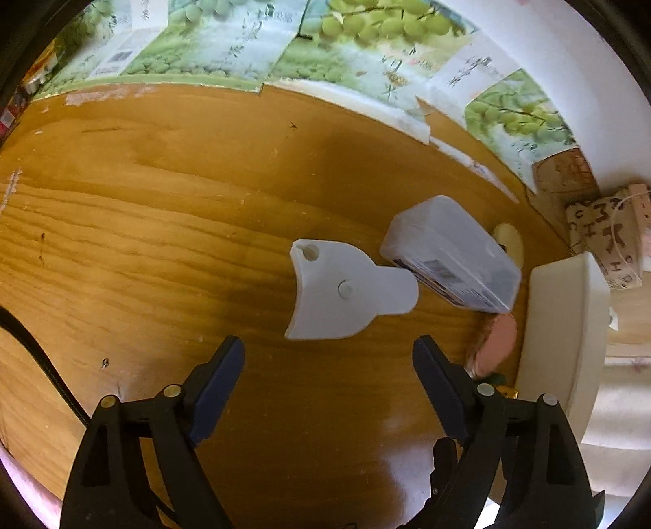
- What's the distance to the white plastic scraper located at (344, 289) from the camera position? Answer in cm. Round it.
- 13 centimeters
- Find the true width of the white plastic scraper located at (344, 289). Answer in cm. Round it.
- 5 centimeters
